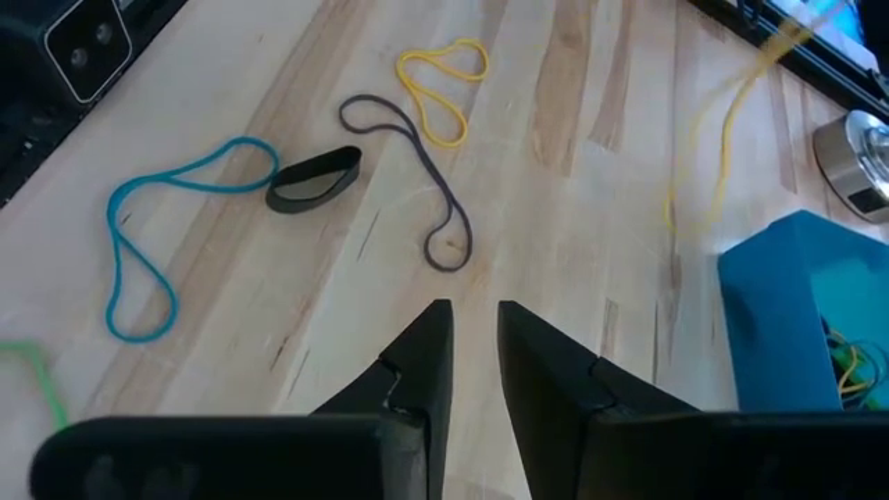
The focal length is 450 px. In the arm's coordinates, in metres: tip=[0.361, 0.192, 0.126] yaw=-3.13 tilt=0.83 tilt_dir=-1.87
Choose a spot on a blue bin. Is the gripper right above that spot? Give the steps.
Blue bin: pixel (803, 275)
Going straight down, the gripper lands at: (375, 389)
Offset right in the picture ~ 0.273 m
Offset up in the picture ~ 0.079 m
Picture right, in the arm's axes = (cos(yaw), sin(yaw)) = (cos(-3.13), sin(-3.13)) = (-1.000, -0.012)
Picture up, in the arm's axes = (-sin(yaw), cos(yaw)) = (0.012, -1.000)
Move = offset right * picture right + offset up * picture up = 0.273 * (-1.000, -0.012) + 0.079 * (0.012, -1.000) = (-0.272, -0.082) m
Target = tip + move = (0.361, 0.192) + (-0.272, -0.082) = (0.089, 0.110) m
Distance to move = sqrt((-0.272)**2 + (-0.082)**2) = 0.284 m
Lined up (within 0.02 m)? 0.284 >= 0.02, so no
